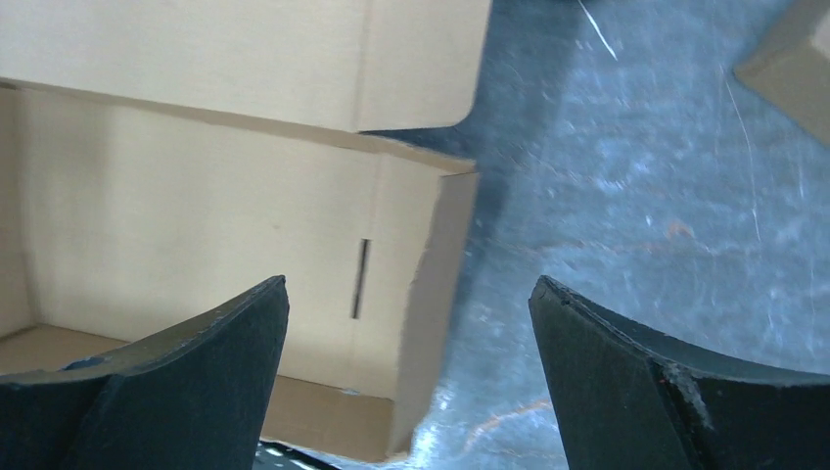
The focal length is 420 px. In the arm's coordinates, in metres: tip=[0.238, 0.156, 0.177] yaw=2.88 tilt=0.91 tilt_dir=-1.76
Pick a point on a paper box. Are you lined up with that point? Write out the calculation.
Paper box: at (336, 64)
Spot straight below the gripper: (431, 263)
Offset right in the image ≈ -0.038 m
Offset up in the image ≈ 0.098 m
Image right, in the arm's axes = (cos(yaw), sin(yaw)) = (cos(2.88), sin(2.88)) = (-0.966, 0.259)
Image up, in the arm's axes = (-sin(yaw), cos(yaw)) = (-0.259, -0.966)
Move = offset right * image right + offset up * image up = -0.038 * (-0.966, 0.259) + 0.098 * (-0.259, -0.966) = (0.011, -0.105) m
Target = tip + move = (0.238, 0.156) + (0.011, -0.105) = (0.249, 0.051) m
Length of the move = sqrt(0.011^2 + (-0.105)^2) = 0.106 m
Lined up (within 0.02 m)? 0.106 >= 0.02, so no
